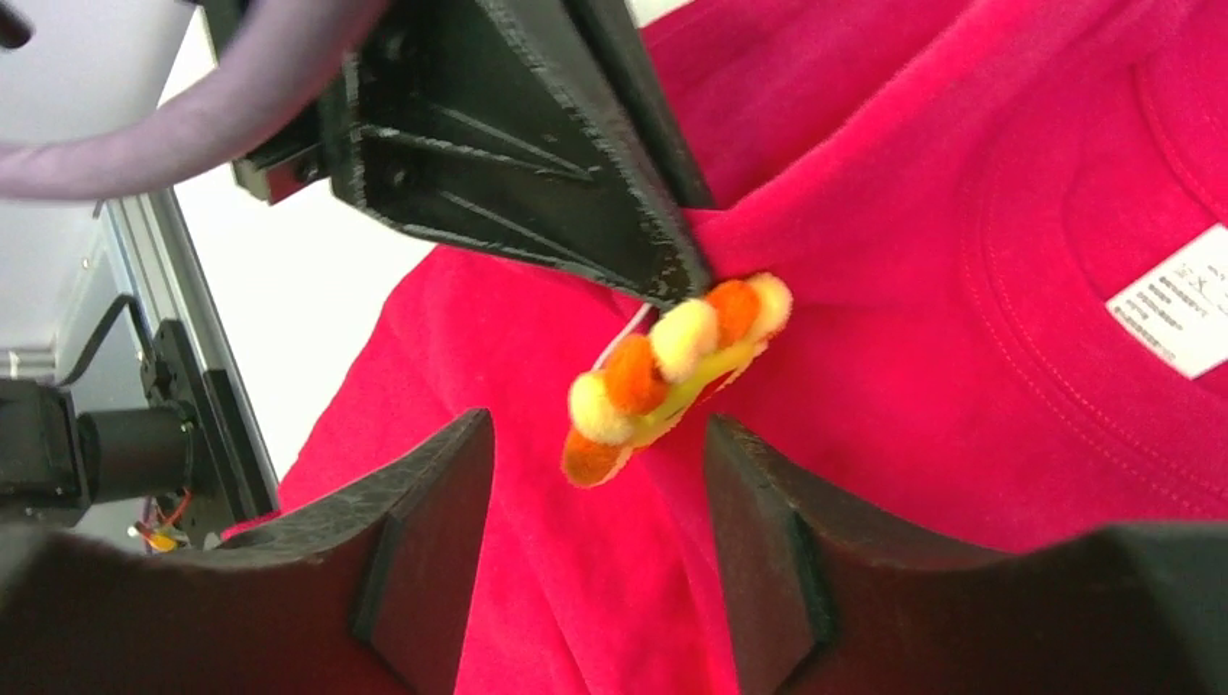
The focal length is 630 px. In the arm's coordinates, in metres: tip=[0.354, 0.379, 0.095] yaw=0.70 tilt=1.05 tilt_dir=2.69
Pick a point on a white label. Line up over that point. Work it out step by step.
White label: at (1170, 307)
Going straight down, the gripper lands at: (596, 423)
Gap right in the image ≈ 0.114 m
Gap up in the image ≈ 0.028 m
Image right, in the arm's axes = (cos(yaw), sin(yaw)) = (cos(0.70), sin(0.70)) = (0.765, 0.644)
Image up, in the arm's axes = (-sin(yaw), cos(yaw)) = (-0.644, 0.765)
Move = gap right * image right + gap up * image up = 0.114 * (0.765, 0.644) + 0.028 * (-0.644, 0.765) = (0.069, 0.095) m
Target = tip + move = (0.354, 0.379) + (0.069, 0.095) = (0.423, 0.474) m
Length of the move = sqrt(0.069^2 + 0.095^2) = 0.117 m
Lined up before the move (within 0.02 m)? 0.117 >= 0.02, so no
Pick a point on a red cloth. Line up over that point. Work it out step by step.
Red cloth: at (960, 151)
Going straight down, the gripper lands at: (596, 423)
Gap right in the image ≈ 0.071 m
Gap up in the image ≈ 0.072 m
Image right, in the arm's axes = (cos(yaw), sin(yaw)) = (cos(0.70), sin(0.70)) = (0.765, 0.644)
Image up, in the arm's axes = (-sin(yaw), cos(yaw)) = (-0.644, 0.765)
Move = gap right * image right + gap up * image up = 0.071 * (0.765, 0.644) + 0.072 * (-0.644, 0.765) = (0.008, 0.101) m
Target = tip + move = (0.354, 0.379) + (0.008, 0.101) = (0.362, 0.480) m
Length of the move = sqrt(0.008^2 + 0.101^2) = 0.101 m
Lined up before the move (within 0.02 m)? 0.101 >= 0.02, so no
